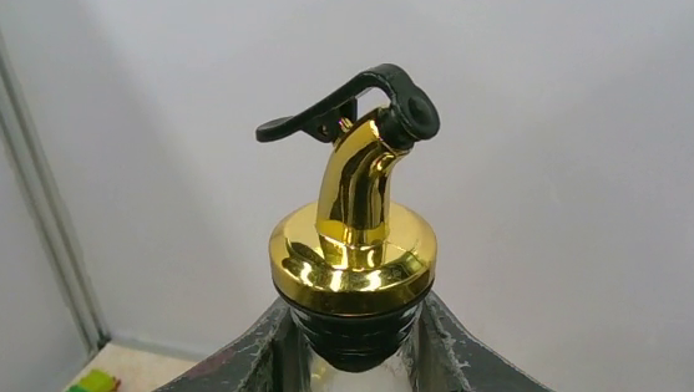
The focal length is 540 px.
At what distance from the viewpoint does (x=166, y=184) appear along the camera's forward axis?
27.60 inches

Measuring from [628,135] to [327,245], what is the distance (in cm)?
49.0

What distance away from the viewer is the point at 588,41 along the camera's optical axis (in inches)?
18.85

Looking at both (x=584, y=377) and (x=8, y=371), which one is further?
(x=8, y=371)

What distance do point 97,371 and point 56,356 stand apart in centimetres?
14.3

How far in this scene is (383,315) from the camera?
9.5 cm

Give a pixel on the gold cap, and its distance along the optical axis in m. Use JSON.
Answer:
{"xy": [353, 254], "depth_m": 0.095}

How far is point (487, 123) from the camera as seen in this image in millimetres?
538

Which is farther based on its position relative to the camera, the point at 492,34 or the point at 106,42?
the point at 106,42

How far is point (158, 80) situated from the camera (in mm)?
632

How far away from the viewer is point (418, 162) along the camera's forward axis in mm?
580

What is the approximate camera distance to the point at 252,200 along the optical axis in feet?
2.199

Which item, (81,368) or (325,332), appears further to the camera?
(81,368)

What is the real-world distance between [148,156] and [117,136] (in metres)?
0.045

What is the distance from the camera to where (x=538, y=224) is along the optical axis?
568 millimetres

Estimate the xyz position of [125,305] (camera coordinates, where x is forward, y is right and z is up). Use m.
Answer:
(0.835, -0.339, -0.169)

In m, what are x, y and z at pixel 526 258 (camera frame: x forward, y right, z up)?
(0.589, 0.201, -0.070)

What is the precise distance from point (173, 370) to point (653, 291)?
642 millimetres
